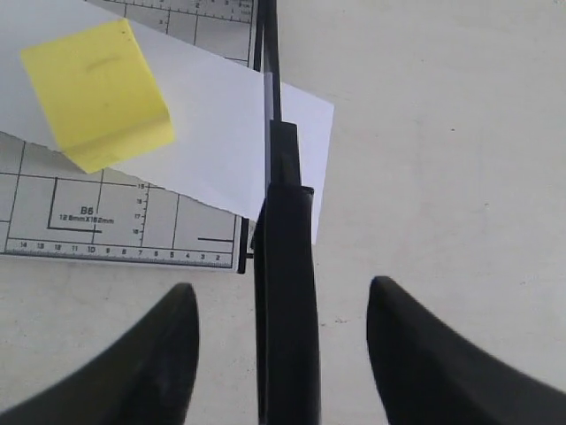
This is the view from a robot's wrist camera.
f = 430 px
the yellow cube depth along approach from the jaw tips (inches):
6
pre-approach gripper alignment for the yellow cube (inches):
4 left, 2 up
